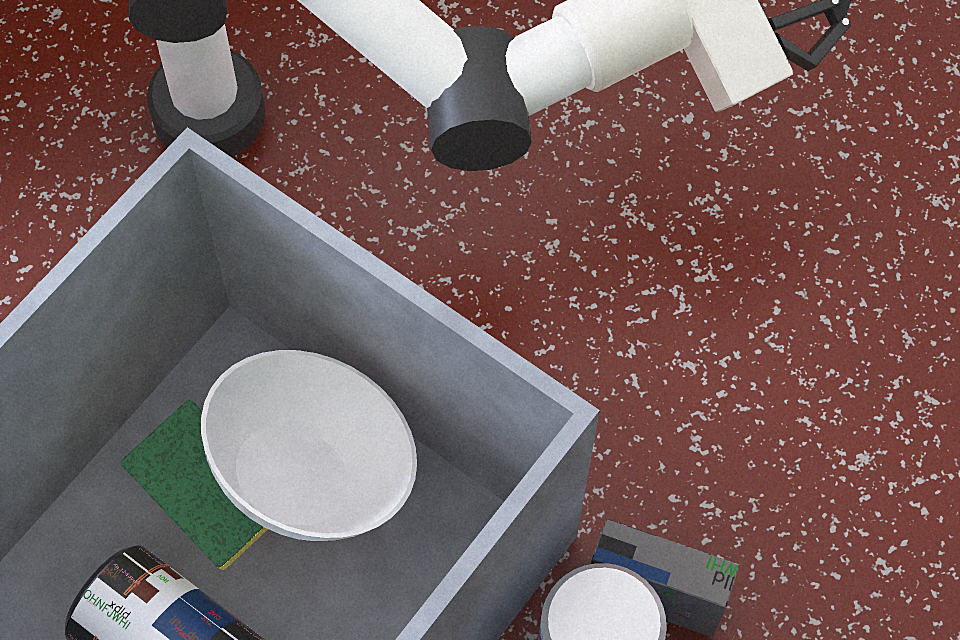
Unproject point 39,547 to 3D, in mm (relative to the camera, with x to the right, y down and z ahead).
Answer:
(-288, 149, 1233)

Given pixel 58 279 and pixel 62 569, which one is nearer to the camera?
pixel 58 279

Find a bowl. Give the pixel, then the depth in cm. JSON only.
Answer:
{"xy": [307, 445], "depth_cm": 117.8}

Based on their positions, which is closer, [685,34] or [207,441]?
[207,441]

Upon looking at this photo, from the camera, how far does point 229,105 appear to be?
1.337m

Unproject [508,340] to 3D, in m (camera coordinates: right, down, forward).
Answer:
(0.020, 0.014, 1.302)

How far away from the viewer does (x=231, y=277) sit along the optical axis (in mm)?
1254

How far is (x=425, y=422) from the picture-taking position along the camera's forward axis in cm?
122.7

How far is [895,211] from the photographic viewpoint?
1348 mm

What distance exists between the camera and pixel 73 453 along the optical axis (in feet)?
4.027

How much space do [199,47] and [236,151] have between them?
11.7 centimetres

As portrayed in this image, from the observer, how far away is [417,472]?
1258mm

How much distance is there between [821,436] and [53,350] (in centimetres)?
51.3

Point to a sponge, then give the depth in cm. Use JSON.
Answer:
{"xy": [191, 487], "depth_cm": 115.4}

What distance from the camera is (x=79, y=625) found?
114.8 cm

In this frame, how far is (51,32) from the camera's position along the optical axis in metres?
1.405

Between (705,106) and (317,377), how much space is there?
15.25 inches

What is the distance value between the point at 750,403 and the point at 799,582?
0.422ft

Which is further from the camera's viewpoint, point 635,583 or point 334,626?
point 334,626
